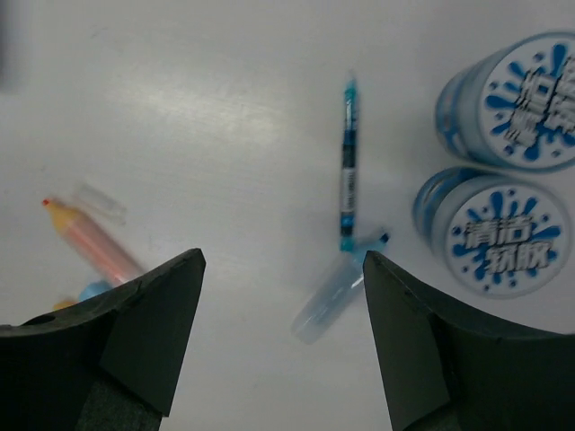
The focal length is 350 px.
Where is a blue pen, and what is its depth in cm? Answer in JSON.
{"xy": [350, 130], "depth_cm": 23.5}
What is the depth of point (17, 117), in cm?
26.6
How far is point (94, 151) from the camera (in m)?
0.26
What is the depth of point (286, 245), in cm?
26.3
